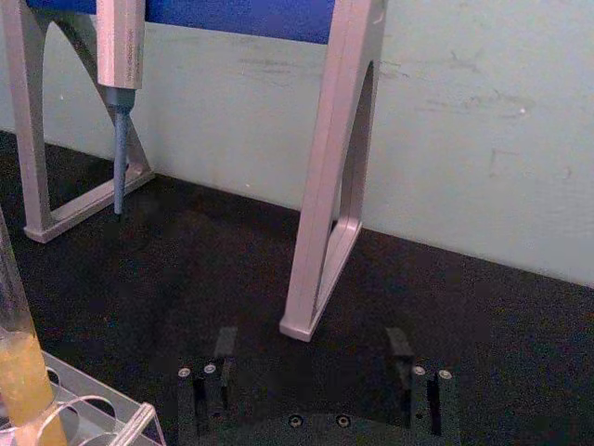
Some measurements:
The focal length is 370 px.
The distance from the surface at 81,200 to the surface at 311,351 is thirty centimetres.
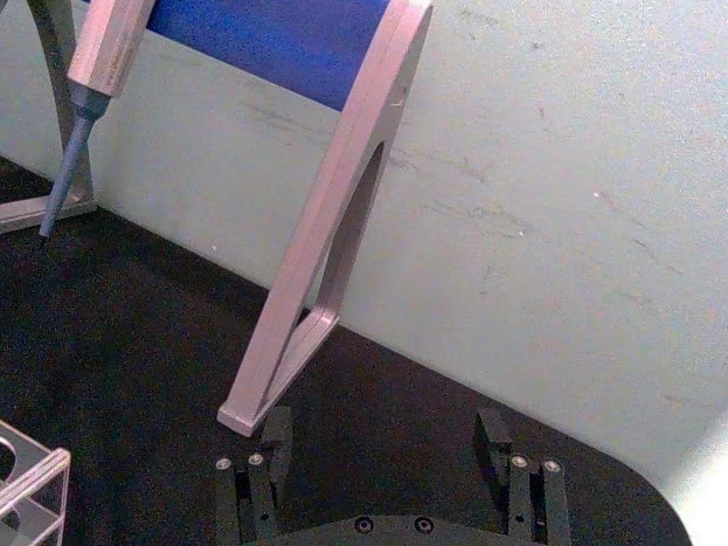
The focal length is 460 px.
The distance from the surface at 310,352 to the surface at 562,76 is twenty-eight centimetres.
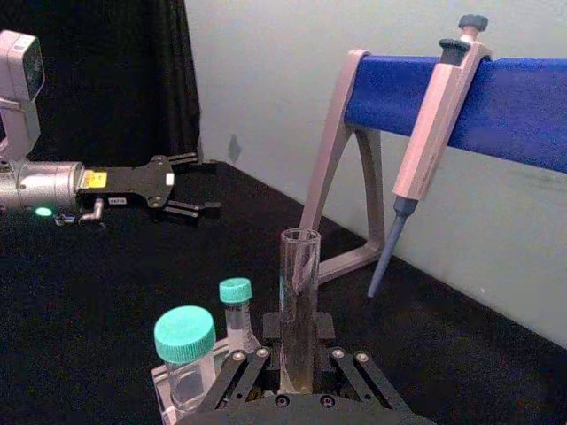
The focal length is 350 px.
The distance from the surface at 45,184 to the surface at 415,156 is thirty-five centimetres.
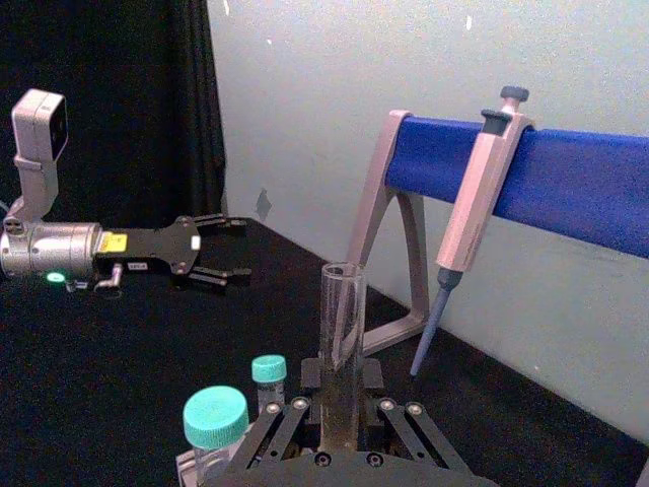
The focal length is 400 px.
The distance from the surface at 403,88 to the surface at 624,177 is thirty-two centimetres.
